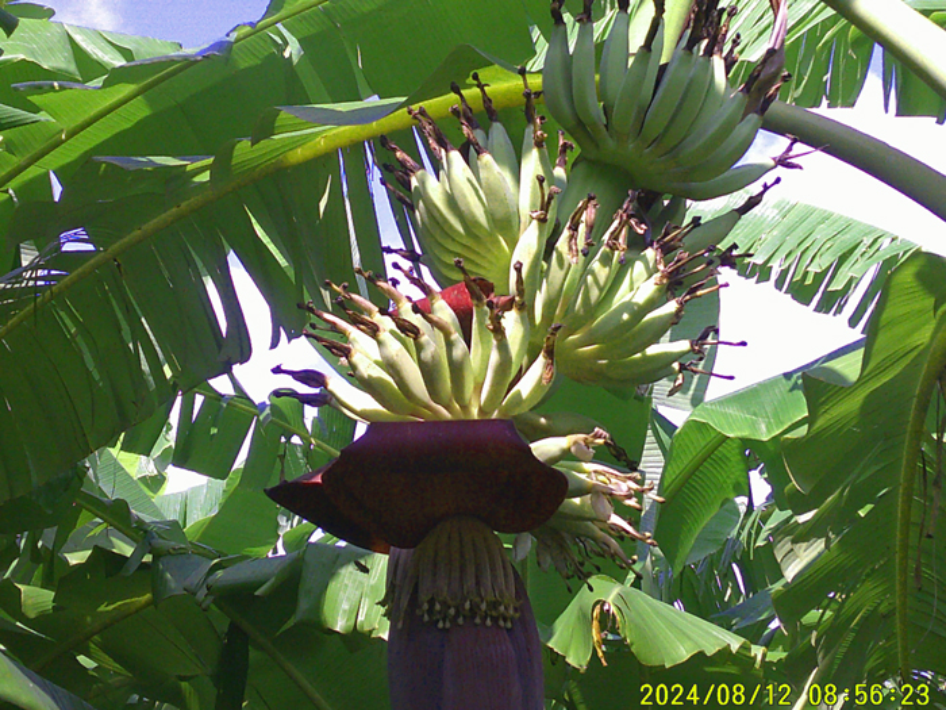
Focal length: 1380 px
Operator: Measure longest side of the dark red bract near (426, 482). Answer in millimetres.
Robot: 199 millimetres
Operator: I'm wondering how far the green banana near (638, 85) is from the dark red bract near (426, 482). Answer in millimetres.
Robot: 388 millimetres
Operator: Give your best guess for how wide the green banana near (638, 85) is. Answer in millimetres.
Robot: 26 millimetres
